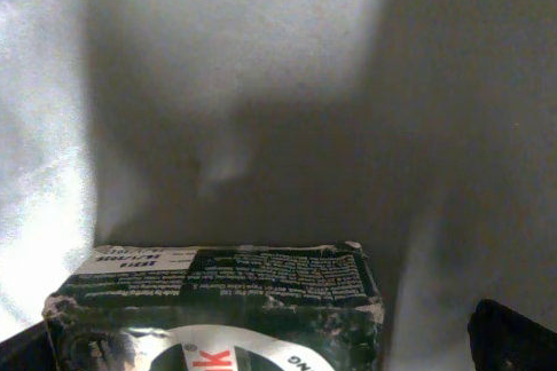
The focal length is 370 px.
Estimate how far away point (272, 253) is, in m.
0.081
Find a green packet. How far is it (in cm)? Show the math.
Location: (243, 321)
Edges: (45, 318), (382, 318)
Span in pixels = 382 − 45 = 337 px
Actual span ≈ 6.0 cm
Depth = focal length × actual span / span in pixels = 370 × 6.0 / 337 = 6.6 cm
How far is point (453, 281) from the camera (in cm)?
9.1
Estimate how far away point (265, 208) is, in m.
0.084
